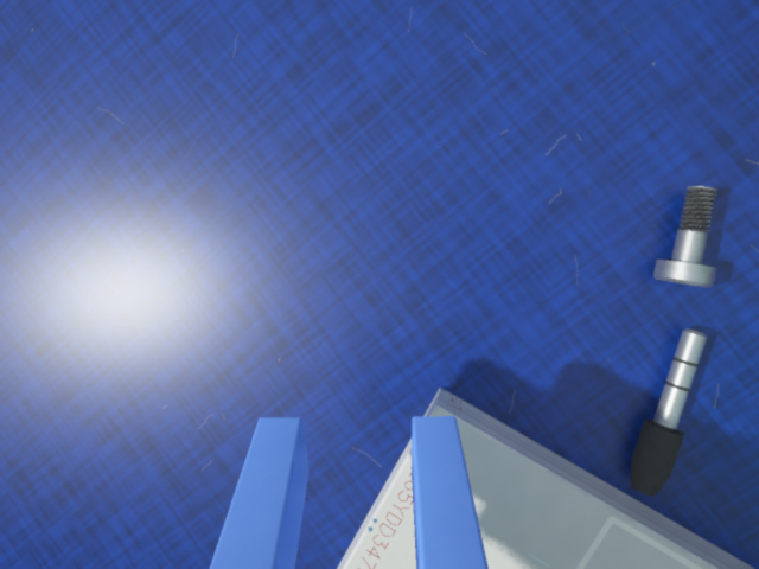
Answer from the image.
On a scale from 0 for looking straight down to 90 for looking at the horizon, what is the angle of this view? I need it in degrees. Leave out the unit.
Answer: 10
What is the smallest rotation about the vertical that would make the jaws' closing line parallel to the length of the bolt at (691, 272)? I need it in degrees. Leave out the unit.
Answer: 80
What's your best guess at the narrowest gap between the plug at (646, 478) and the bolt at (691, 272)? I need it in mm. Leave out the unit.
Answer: 13
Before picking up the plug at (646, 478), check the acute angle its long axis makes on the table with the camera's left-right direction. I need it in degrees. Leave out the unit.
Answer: 75
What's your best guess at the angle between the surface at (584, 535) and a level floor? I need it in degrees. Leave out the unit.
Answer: 0
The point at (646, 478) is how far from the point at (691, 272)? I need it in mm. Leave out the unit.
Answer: 61
